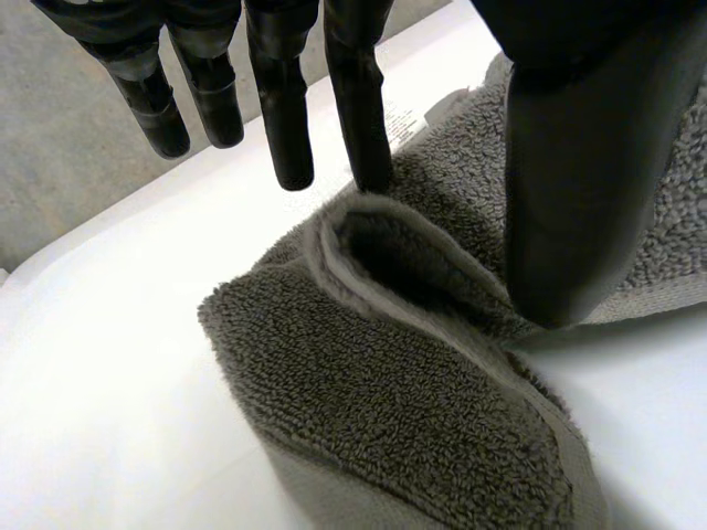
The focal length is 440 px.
**Question:** what depth is the spot at 116,202 at
Give it in centimeters.
**Answer:** 59.8

**Question:** Need depth of the spot at 317,109 from the camera. Give it in centimeters.
**Answer:** 53.4

**Question:** Length of the straight line joining the spot at 165,190 and the spot at 38,387? Give it in centimeters.
**Answer:** 28.5

**Question:** Quick one: depth of the spot at 461,33? Give it in centimeters.
**Answer:** 55.0

**Question:** Work out whether the spot at 38,387 or the spot at 165,190 is the more distant one.
**Answer:** spot at 165,190

**Question:** What's the camera depth reading for the spot at 228,202? Give it in centimeters.
**Answer:** 43.7

**Question:** What's the z-distance of the spot at 149,158 from the camera? Give it in centimeters.
**Answer:** 59.2

